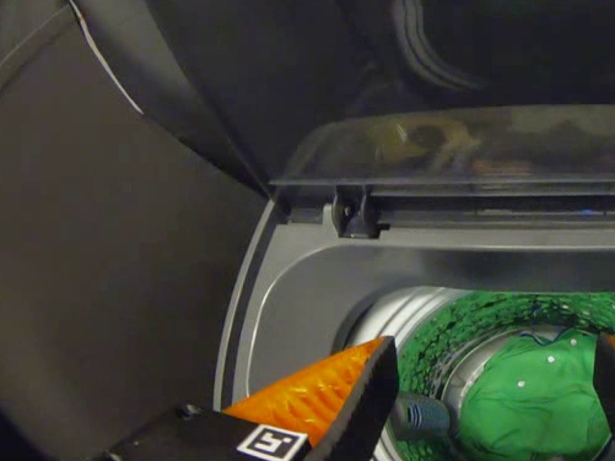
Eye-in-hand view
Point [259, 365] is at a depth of 240mm.
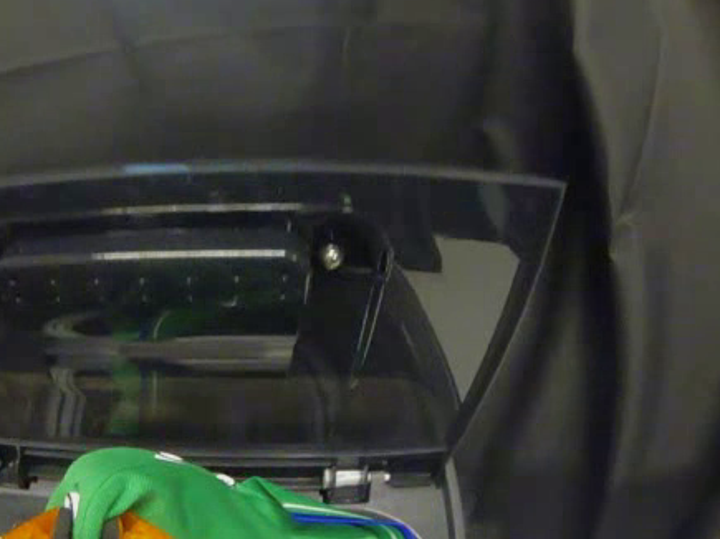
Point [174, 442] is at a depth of 279mm.
